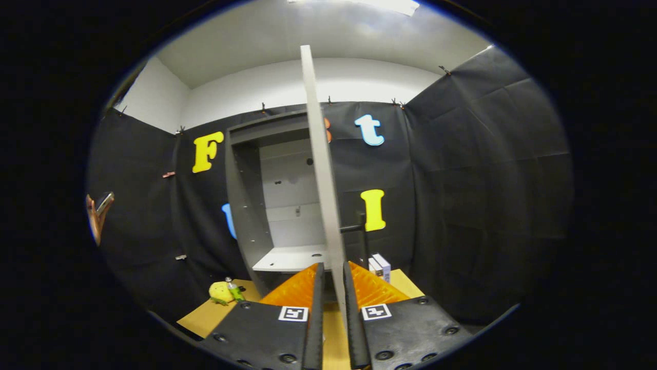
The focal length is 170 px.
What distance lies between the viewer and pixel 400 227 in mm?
1121

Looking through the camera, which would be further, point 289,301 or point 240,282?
point 240,282

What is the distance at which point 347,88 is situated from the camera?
1113mm

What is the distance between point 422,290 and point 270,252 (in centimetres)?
127.0

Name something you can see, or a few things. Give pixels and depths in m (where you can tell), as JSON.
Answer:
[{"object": "grey shoe cabinet", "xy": [246, 205], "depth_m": 0.621}, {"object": "pale shelf", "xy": [290, 259], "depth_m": 0.611}, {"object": "small green bottle", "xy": [235, 289], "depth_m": 0.579}, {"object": "brown floor board", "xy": [205, 318]}, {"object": "phone", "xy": [106, 200]}, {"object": "dark handle", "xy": [360, 227]}]

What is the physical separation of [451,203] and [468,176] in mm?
231

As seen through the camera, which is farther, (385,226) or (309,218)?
(385,226)

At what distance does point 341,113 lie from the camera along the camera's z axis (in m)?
1.07

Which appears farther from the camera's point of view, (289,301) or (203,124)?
(203,124)

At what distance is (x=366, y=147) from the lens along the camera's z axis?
108.1cm

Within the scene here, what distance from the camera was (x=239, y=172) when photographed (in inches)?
23.92

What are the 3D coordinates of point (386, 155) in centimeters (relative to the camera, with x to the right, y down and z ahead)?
(37.5, -28.9, 110.3)

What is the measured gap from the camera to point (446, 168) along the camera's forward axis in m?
0.83

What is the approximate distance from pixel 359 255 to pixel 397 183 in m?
0.63

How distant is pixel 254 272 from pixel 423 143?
128.0cm

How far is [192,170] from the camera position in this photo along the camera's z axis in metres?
0.84

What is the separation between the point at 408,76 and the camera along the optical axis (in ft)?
3.95

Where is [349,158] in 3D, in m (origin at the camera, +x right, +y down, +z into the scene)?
(0.107, -0.246, 1.065)
